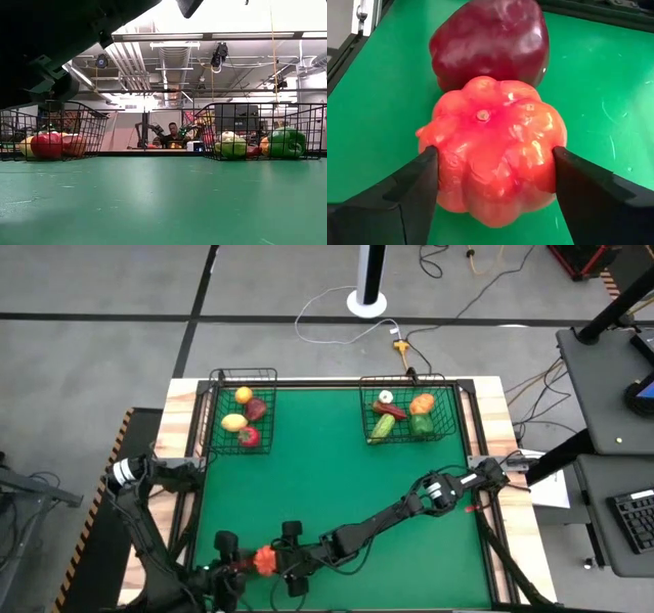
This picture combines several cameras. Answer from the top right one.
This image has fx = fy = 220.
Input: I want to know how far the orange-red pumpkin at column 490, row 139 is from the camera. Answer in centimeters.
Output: Looks like 9.5 centimeters.
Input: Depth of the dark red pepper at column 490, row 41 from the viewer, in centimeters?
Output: Estimated at 13.3 centimeters.
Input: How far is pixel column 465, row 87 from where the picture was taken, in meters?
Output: 0.115 meters.
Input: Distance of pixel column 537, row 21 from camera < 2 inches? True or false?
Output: False
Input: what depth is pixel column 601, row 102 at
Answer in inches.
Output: It's roughly 8.3 inches from the lens.
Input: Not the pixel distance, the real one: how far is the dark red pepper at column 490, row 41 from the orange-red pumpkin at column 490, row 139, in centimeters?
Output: About 6.8 centimeters apart.
